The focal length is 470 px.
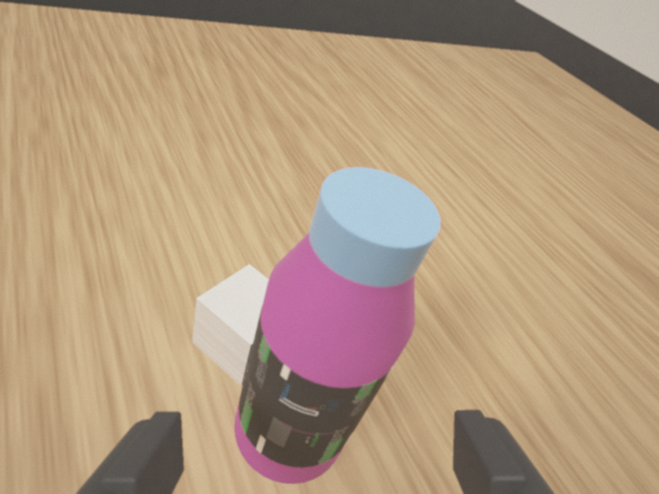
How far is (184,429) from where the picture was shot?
17.7cm

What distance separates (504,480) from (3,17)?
1.531 feet

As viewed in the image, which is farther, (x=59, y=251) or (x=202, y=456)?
(x=59, y=251)

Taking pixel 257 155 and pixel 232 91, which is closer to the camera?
pixel 257 155

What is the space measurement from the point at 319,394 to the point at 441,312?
0.142 metres

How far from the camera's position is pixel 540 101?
553 mm

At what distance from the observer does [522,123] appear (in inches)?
19.23

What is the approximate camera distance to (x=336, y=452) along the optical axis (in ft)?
0.542

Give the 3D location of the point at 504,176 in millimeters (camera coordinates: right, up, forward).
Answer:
(146, 59, 392)

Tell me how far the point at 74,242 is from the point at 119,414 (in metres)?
0.095

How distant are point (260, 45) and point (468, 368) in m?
0.373

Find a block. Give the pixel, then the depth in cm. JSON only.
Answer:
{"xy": [230, 320], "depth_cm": 18.2}

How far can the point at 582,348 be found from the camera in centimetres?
26.4

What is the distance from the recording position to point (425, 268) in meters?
0.280

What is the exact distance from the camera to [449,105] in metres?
0.474

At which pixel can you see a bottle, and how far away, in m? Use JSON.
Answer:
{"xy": [333, 323], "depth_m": 0.116}

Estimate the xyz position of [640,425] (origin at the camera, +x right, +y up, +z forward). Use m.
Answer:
(0.154, -0.089, 0.234)

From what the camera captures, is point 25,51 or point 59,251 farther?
point 25,51

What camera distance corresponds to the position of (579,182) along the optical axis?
1.376 feet
